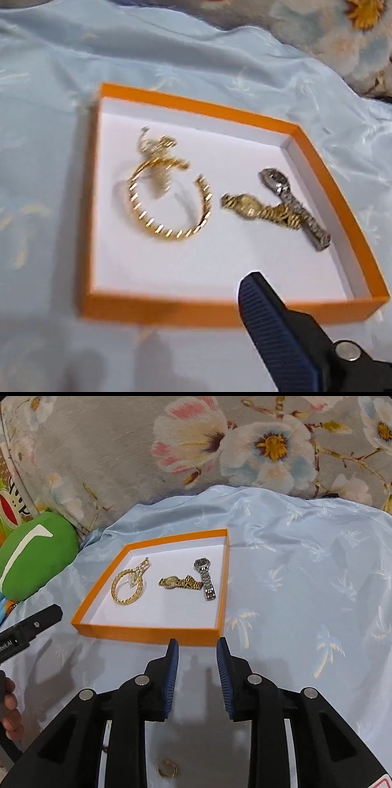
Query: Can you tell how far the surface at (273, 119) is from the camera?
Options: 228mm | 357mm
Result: 357mm
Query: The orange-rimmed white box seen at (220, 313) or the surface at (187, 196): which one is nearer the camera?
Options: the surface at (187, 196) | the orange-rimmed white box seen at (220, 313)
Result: the orange-rimmed white box seen at (220, 313)
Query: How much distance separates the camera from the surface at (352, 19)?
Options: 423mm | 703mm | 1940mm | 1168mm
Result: 423mm
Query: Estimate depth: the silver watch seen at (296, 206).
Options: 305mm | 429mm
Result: 305mm
